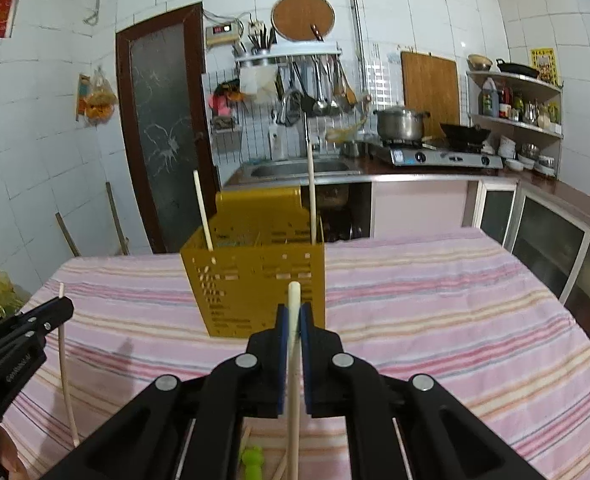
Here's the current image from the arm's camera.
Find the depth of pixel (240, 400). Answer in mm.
About 63 millimeters
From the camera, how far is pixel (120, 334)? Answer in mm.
About 306 millimeters
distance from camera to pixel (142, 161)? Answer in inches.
About 59.1 inches
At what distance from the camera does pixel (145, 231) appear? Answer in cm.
About 173.3 centimeters
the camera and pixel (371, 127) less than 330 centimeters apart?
Yes
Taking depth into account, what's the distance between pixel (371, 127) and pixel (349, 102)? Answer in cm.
About 20.6 centimeters
